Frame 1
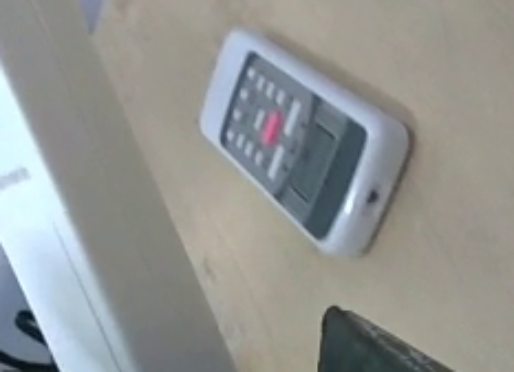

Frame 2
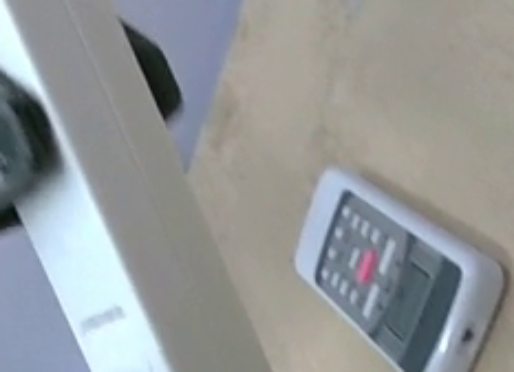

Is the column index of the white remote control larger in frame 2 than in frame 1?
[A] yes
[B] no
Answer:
A
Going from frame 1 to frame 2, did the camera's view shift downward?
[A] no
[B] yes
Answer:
A
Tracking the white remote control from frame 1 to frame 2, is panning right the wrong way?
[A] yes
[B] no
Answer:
B
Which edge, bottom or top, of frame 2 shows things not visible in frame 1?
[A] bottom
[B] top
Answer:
B
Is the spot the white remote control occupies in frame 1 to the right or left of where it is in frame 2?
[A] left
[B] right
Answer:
A
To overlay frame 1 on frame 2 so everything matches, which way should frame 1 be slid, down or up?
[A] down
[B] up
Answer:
A
